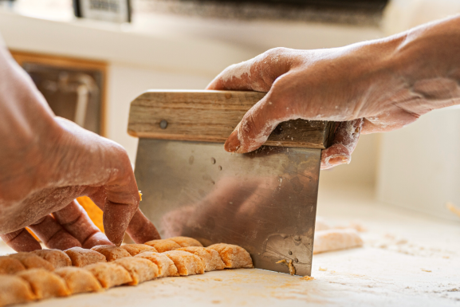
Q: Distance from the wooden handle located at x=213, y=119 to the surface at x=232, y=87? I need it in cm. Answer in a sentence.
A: I'd say 2.5 cm.
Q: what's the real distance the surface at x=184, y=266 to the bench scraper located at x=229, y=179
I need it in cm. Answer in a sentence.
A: My estimate is 7.4 cm.
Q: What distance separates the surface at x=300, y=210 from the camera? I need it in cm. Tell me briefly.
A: Close to 38.8 cm.
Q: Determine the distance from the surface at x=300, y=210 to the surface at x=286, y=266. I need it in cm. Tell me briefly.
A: Best guess: 3.5 cm.
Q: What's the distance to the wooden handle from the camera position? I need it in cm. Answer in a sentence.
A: It's 41.8 cm away.
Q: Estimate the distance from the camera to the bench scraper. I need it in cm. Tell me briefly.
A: Approximately 41.8 cm.
